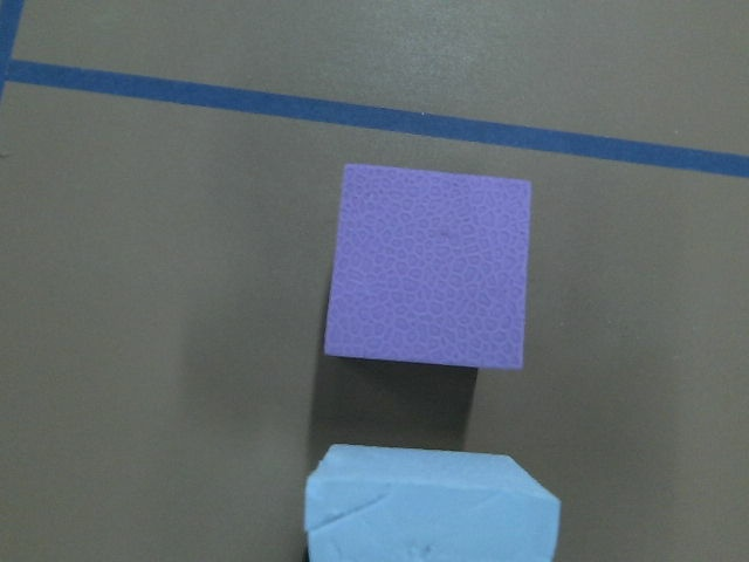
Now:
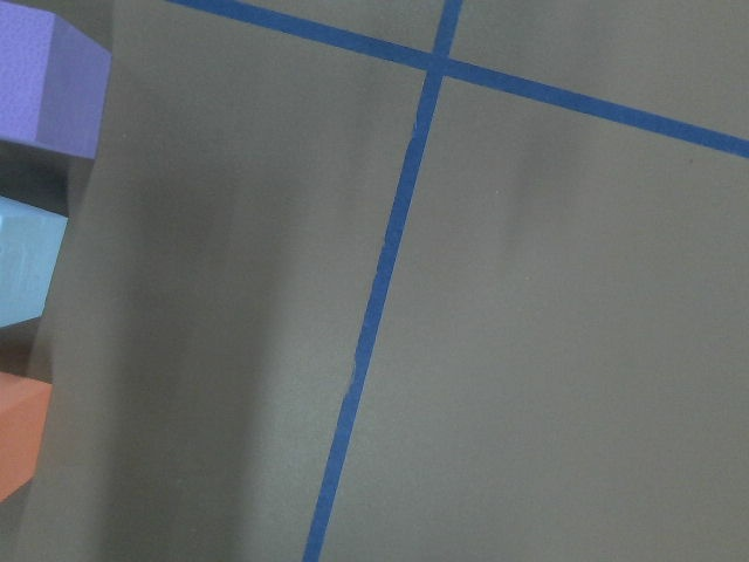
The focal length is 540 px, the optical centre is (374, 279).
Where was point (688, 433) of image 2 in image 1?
out of view
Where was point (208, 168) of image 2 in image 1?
[633, 357]
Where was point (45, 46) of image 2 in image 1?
[520, 226]
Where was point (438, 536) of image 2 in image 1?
out of view
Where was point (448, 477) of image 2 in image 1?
out of view
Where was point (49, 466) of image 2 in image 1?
out of view
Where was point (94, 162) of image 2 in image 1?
[477, 370]
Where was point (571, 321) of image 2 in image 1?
out of view
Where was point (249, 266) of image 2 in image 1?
[711, 491]
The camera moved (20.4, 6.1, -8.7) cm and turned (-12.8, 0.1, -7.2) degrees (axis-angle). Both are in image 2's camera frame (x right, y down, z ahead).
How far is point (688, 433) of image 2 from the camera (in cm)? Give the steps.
In image 1: out of view, so can't triangulate
Estimated depth ≈ 34.5 cm
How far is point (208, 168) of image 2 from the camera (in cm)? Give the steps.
In image 1: (633, 357)
Lens distortion: small
With the camera's turn undone = (633, 357) rotated by (12.8, -0.1, 7.2) degrees = (624, 267)
Parallax in x = 624 − 208 = 416 px
Pixels from centre = 624 − 374 = 250 px
Depth = (focal length × move right − pixels from centre × move ahead) / parallax = (540 × 20.4 − 250 × (-8.7)) / 416 = (11016 − (-2175)) / 416 = 13191 / 416 = 31.7 cm
